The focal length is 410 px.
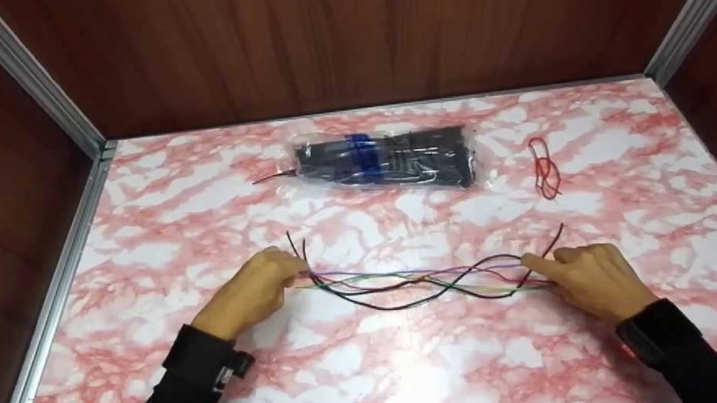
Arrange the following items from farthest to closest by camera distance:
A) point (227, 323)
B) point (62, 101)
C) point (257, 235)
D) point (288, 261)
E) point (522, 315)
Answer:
1. point (62, 101)
2. point (257, 235)
3. point (522, 315)
4. point (288, 261)
5. point (227, 323)

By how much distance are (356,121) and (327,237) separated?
269mm

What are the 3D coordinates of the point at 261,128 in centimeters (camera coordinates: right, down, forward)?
(-20.1, -14.9, 83.7)

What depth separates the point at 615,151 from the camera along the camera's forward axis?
0.73 metres

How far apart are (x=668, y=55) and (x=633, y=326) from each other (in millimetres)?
632

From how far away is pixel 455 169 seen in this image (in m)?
0.71

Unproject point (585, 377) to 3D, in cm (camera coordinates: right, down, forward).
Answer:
(29.7, 23.0, 53.5)

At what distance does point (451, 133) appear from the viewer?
0.76 meters

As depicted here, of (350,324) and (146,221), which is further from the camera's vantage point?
(146,221)

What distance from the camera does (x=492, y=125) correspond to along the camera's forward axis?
79.1 cm

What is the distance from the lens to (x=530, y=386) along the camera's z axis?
53.2cm

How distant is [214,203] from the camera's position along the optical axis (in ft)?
2.41

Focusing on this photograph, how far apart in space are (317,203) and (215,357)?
1.078 ft

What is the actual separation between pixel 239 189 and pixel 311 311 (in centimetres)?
27.9

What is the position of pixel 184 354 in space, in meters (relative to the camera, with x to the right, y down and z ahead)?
(-0.193, 0.168, 0.449)

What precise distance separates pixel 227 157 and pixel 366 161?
0.924 feet

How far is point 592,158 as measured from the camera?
28.65 inches

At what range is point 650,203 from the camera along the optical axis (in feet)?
2.21

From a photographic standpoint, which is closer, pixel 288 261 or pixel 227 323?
pixel 227 323

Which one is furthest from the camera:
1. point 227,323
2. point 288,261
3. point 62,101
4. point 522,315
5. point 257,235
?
point 62,101

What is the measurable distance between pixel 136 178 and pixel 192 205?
145 millimetres

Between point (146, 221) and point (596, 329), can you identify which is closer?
point (596, 329)

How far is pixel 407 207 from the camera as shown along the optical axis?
703 mm
